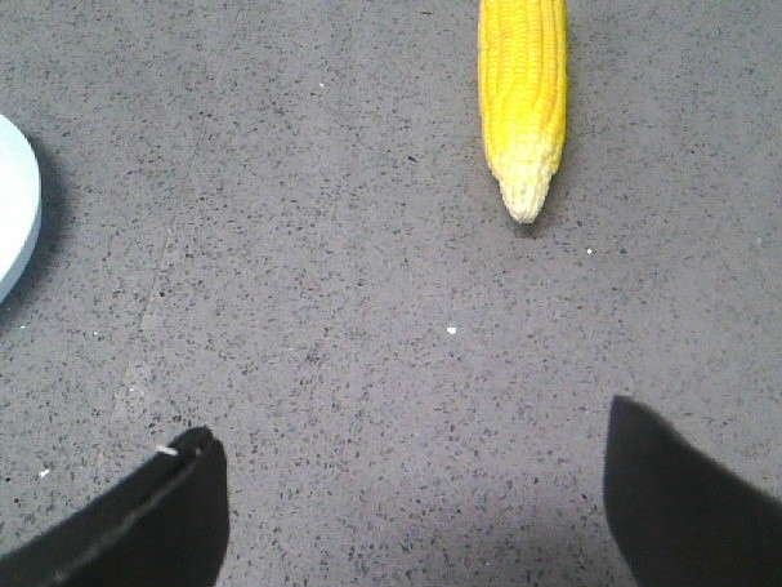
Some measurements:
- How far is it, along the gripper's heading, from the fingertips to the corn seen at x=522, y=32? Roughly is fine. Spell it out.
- Twenty-eight centimetres.
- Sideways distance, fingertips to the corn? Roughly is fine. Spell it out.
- Right by six centimetres.
